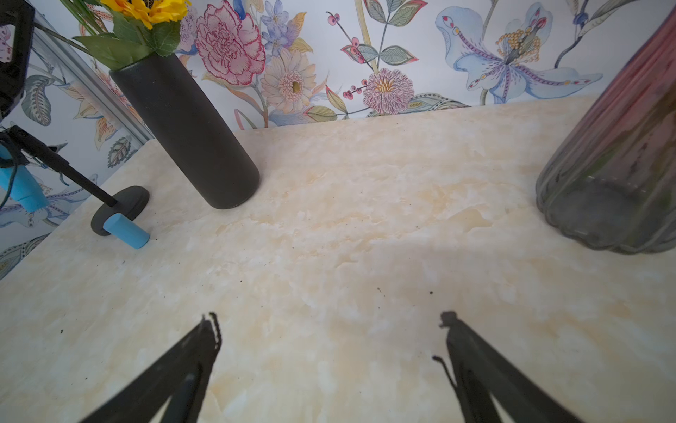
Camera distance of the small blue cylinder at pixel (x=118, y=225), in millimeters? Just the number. 370
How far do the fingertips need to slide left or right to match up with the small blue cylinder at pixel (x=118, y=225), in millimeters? left: 335
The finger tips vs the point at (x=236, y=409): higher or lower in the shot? higher
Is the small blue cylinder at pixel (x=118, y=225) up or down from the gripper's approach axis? down
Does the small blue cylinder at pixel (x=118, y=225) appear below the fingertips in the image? no
